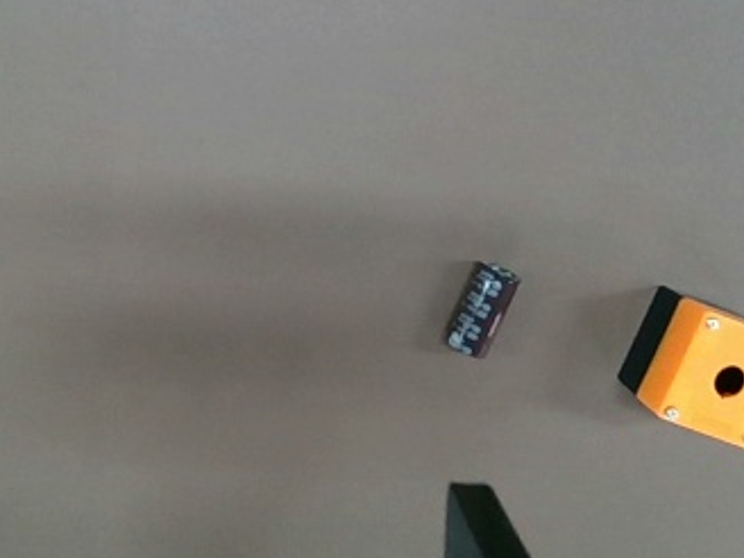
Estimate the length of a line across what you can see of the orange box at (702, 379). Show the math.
Physical size ≈ 7.9 cm
Opposite edges: (682, 424), (733, 313)
Size in the image = sqrt((733 - 682)^2 + (424 - 313)^2) = 122 px
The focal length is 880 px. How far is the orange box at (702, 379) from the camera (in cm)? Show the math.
Depth = focal length * physical size / size in the image = 880 * 7.9 / 122 = 57.0 cm
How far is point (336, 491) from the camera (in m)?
0.636
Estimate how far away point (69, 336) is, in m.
0.611
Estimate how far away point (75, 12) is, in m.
0.573
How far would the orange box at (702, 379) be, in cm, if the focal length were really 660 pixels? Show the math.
Depth = focal length * physical size / size in the image = 660 * 7.9 / 122 = 42.7 cm
